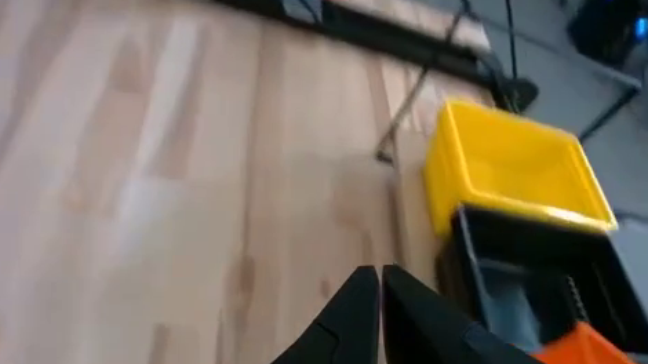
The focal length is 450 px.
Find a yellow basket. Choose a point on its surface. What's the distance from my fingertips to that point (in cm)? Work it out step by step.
Where the fingertips would meet: at (390, 293), depth ≈ 10.9 cm
Yellow basket: at (506, 163), depth ≈ 45.0 cm
Forward = object depth - fingertip depth = 45.0 - 10.9 = 34.1 cm
Right of the fingertips ≈ 14.9 cm
Down from the fingertips ≈ -7.1 cm
Total distance = √(forward² + right² + down²) = √(34.1² + 14.9² + (-7.1)²) = 37.9 cm
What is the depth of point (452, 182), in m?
0.36
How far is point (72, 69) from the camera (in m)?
0.41
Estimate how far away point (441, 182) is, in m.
0.39
